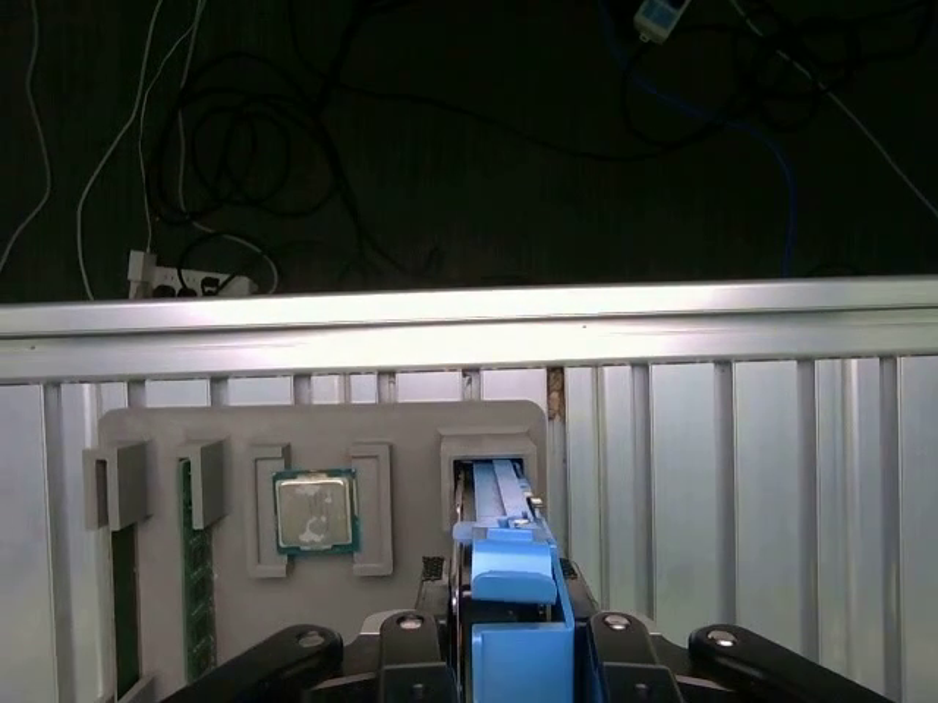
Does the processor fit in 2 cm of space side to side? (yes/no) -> no
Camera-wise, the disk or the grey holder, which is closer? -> the disk
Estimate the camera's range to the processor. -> ~25.4 cm
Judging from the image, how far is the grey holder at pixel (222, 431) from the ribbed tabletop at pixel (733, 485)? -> ~24.2 cm
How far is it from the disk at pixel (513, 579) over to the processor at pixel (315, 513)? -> ~15.2 cm
